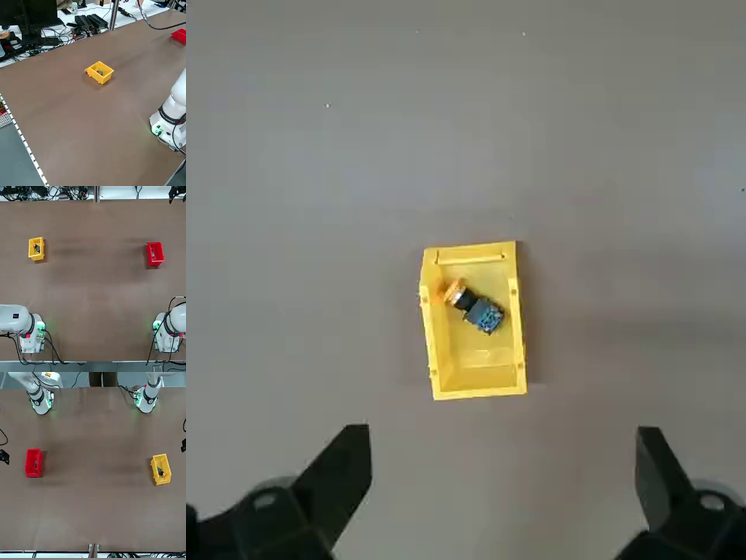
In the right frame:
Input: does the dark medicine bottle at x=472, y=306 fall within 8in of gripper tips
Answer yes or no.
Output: no
